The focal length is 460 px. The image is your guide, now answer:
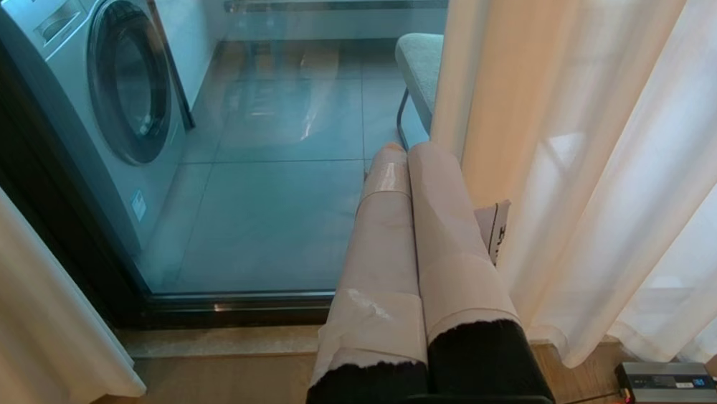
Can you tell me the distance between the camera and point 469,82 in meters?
0.561

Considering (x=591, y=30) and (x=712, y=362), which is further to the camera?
(x=712, y=362)

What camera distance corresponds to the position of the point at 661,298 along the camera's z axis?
1.088 meters

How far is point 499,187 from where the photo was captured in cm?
68.7

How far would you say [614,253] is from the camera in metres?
0.930

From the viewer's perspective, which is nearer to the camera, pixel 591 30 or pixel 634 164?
pixel 591 30

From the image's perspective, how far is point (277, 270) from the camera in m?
1.212

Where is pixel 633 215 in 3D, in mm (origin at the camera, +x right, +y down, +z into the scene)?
(513, 26, 848)

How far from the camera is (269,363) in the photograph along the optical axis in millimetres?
1263

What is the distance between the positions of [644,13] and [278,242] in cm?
88.4

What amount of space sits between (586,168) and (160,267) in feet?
3.434

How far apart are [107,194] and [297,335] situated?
2.016ft

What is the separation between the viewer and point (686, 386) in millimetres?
1161

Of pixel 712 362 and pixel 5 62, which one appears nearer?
pixel 5 62

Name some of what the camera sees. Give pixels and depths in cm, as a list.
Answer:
- wooden floor (234, 387): 122.2 cm
- sheer panel (662, 143): 72.9 cm

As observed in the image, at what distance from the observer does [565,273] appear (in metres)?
1.027

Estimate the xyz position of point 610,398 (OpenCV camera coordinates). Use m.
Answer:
(0.659, 0.514, 1.198)

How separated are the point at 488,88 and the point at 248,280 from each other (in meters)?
0.905
